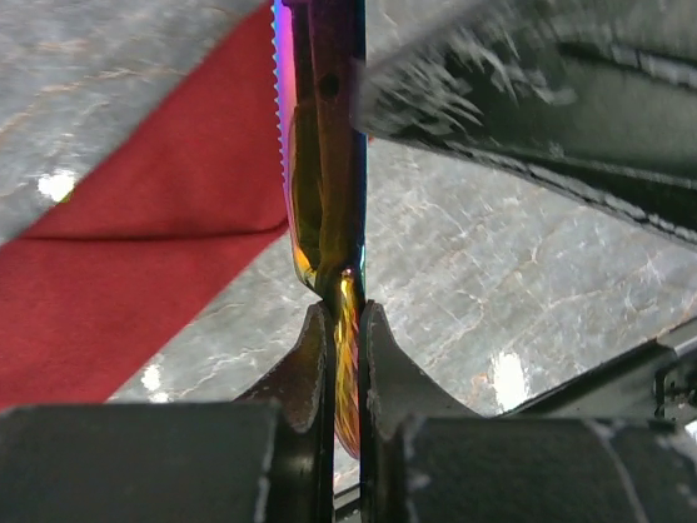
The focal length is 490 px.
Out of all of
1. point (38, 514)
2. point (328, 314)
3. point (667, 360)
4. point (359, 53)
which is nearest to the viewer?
point (38, 514)

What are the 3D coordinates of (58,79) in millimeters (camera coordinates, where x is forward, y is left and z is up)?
(233, 139, 87)

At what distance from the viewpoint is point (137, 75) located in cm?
24.4

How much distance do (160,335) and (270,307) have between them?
0.067 meters

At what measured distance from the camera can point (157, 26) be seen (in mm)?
242

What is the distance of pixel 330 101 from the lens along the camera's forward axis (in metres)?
0.113

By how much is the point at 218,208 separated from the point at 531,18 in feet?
0.674

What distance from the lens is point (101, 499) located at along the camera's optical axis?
0.100ft

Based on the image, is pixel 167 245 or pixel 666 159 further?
pixel 167 245

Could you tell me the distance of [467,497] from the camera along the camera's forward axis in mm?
30

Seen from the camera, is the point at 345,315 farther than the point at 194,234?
No

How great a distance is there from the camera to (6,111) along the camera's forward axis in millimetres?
229

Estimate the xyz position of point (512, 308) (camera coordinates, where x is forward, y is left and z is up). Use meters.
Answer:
(0.365, -0.122, -0.035)

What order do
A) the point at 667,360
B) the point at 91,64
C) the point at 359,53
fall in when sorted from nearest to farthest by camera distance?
the point at 359,53 < the point at 91,64 < the point at 667,360

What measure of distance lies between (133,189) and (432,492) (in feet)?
0.777

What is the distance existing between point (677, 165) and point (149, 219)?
225 mm

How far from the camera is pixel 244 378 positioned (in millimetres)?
304

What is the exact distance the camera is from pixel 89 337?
242 mm

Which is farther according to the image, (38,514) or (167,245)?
(167,245)

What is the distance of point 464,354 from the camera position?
14.17 inches

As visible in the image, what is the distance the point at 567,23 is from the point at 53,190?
249 millimetres

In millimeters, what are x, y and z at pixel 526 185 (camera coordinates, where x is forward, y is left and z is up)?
(342, -125, 53)

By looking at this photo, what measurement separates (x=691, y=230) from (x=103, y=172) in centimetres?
23.4
